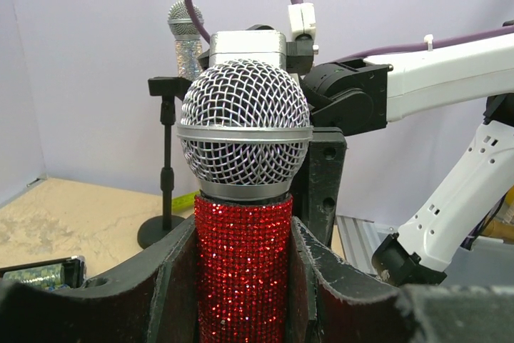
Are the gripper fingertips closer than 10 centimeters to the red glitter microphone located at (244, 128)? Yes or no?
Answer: yes
